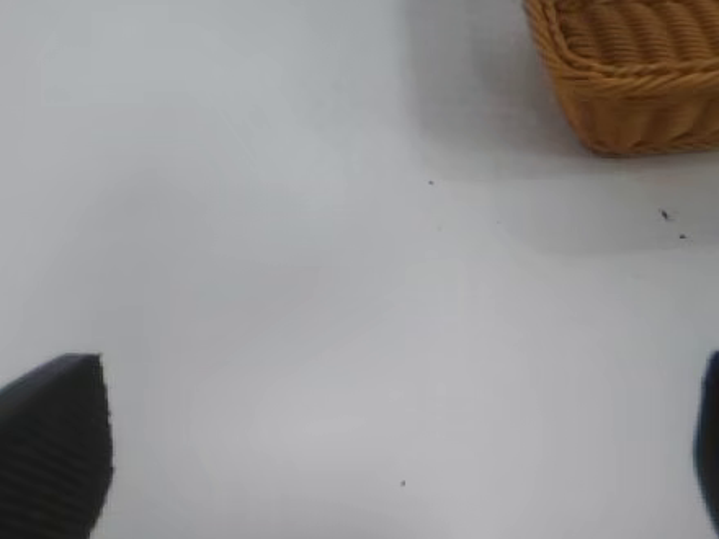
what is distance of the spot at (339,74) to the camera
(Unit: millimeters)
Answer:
490 mm, roughly.
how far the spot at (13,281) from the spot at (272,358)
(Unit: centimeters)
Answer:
Approximately 13.4 cm.
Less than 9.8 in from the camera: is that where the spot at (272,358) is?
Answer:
No
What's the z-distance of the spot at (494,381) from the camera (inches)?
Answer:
It's about 14.4 in away.
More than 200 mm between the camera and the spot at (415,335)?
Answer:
Yes
